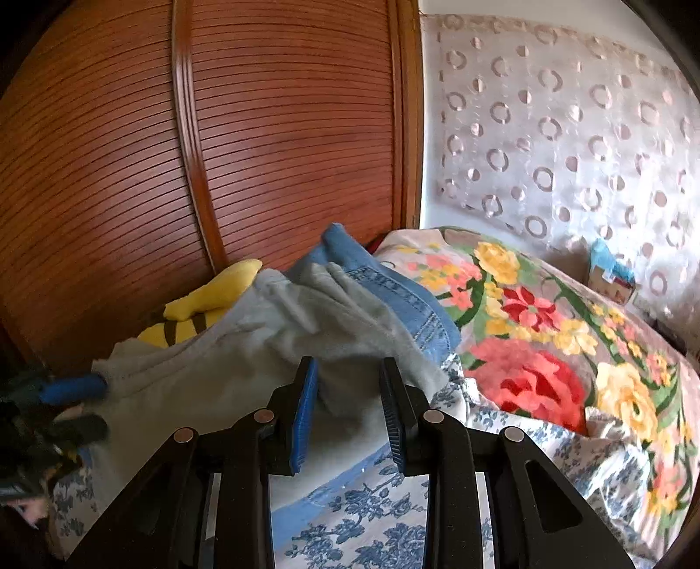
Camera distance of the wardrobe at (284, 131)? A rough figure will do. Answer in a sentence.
From the viewpoint of this photo, the wardrobe at (284, 131) is 60 cm away.
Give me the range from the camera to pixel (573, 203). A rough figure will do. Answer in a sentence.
Measured from the camera, pixel (573, 203) is 112 cm away.
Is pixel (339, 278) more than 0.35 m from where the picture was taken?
No.
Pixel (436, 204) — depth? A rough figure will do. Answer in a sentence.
The camera is separated from pixel (436, 204) by 194 cm.
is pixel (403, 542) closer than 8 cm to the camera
No.
